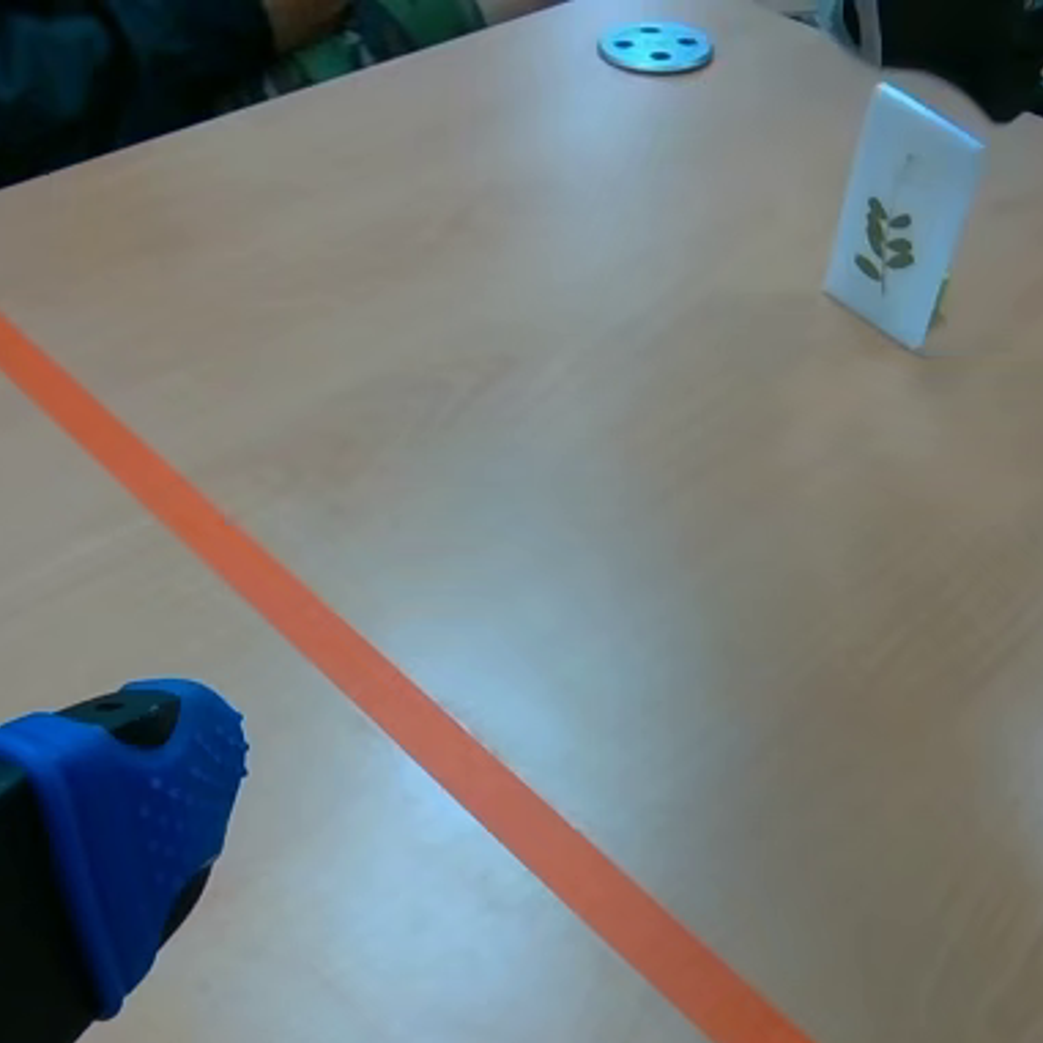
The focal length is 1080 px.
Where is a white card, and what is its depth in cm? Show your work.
Location: (918, 162)
Endpoints: (869, 321), (935, 109)
Apparent size = √((935 - 869)² + (321 - 109)²) = 222 px
Physical size ≈ 9.1 cm
Distance from the camera = focal length · physical size / apparent size = 1080 · 9.1 / 222 = 44.3 cm
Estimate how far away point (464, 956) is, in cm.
30.4
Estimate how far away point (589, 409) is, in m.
0.454
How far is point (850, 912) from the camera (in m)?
0.317
